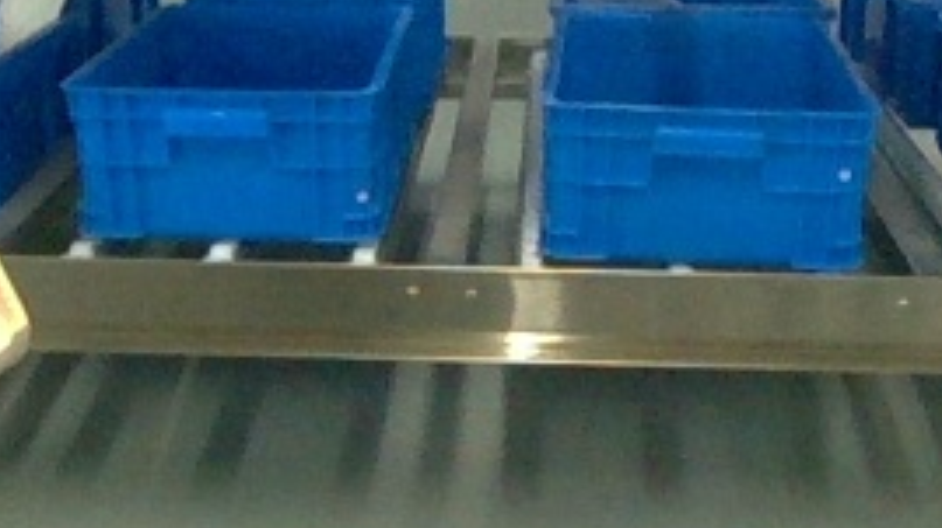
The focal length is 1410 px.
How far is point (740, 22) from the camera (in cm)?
172.3
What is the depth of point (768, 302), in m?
1.35
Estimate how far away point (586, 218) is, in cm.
140.3
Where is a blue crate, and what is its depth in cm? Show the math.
Position in the image: (709, 134)
Opposite edges: (547, 131), (869, 144)
Size in the image = √((869 − 547)² + (144 − 131)²) = 322 px
Actual size ≈ 30.6 cm
Depth = focal length × actual size ÷ size in the image = 1410 × 30.6 ÷ 322 = 134.0 cm
